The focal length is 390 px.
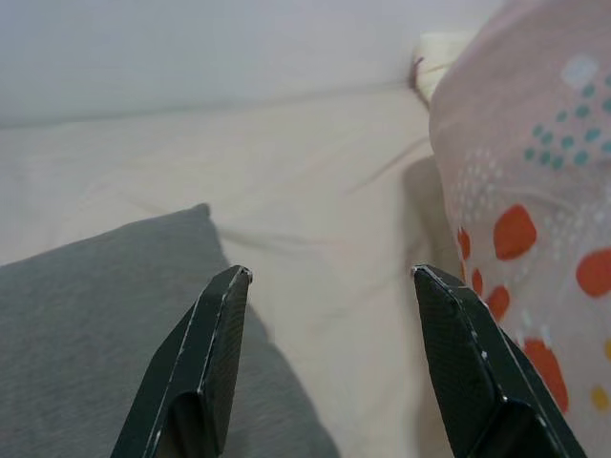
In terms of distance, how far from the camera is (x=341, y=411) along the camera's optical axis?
31.2 cm

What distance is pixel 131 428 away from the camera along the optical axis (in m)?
0.063

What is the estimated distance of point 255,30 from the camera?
0.796 meters

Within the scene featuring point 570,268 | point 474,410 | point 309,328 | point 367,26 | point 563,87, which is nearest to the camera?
point 474,410

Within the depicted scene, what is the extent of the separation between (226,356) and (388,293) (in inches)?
13.83

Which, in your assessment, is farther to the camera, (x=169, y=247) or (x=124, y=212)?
(x=124, y=212)

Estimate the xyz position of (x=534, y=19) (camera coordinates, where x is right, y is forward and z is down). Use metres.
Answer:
(0.198, 0.339, -0.183)

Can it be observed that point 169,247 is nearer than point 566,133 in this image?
No

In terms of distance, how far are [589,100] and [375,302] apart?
251mm

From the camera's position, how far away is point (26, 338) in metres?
0.246

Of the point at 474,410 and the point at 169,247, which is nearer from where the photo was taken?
the point at 474,410

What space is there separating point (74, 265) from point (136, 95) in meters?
0.640

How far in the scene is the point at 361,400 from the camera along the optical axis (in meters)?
0.322

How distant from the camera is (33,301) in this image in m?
0.268

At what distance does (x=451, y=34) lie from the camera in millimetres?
870

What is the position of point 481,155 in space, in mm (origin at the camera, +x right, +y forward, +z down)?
(153, 341, -64)

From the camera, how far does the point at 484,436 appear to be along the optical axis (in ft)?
0.234

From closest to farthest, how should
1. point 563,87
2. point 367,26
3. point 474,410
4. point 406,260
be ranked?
point 474,410 < point 563,87 < point 406,260 < point 367,26

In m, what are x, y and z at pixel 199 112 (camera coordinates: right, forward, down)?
(-0.228, 0.813, -0.242)

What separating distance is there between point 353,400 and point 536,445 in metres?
0.280

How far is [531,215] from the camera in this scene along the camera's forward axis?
278 millimetres

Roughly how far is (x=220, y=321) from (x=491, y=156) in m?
0.313

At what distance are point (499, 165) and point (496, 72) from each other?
10.5 centimetres
